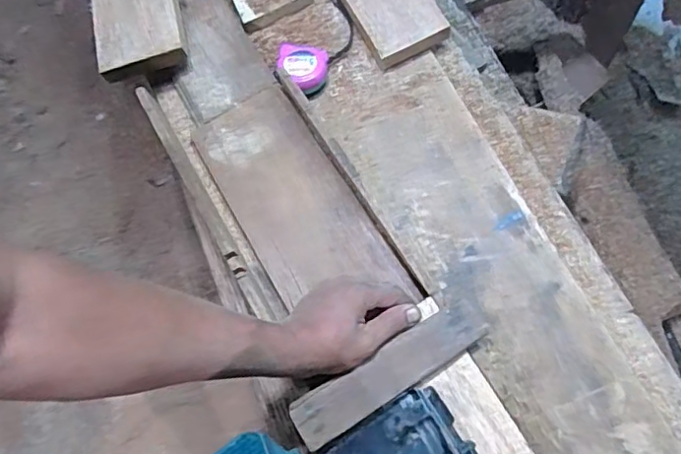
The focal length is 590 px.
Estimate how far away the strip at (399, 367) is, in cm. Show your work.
Opposite edges: (301, 439), (470, 309)
Physical size ≈ 19.6 cm
Size in pixels = √((470 − 301)² + (439 − 309)²) = 213 px
Depth = focal length × physical size / size in pixels = 590 × 19.6 / 213 = 54.3 cm
